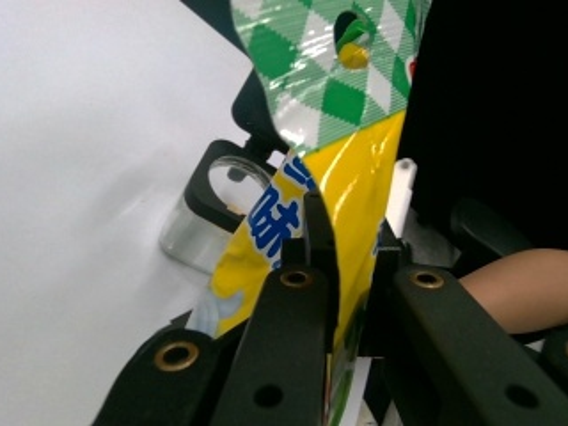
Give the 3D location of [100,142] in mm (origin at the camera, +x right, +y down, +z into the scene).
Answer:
(-164, -63, 349)

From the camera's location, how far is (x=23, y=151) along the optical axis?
12.14 inches

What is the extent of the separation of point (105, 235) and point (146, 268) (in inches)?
1.61

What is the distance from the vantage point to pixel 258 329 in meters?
0.063

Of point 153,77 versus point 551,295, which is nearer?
point 551,295

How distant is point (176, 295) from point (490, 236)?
38.3 cm

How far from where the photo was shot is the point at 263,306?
68mm

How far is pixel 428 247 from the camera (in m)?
1.658

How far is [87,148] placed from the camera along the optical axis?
340 mm

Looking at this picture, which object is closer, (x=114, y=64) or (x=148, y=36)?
(x=114, y=64)

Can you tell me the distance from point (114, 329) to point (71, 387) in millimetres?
43

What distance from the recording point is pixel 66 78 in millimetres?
370

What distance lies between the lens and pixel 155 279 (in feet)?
1.001

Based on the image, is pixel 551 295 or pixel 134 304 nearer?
pixel 134 304

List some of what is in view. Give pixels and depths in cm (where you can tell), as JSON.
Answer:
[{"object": "white desk", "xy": [36, 178], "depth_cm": 30.2}, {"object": "clear cup", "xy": [206, 217]}, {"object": "yellow pouch", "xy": [357, 178]}]

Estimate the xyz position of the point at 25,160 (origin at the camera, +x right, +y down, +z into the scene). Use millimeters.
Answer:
(-201, -41, 305)

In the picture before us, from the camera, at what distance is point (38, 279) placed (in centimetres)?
26.3

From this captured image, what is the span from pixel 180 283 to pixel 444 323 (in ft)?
0.915
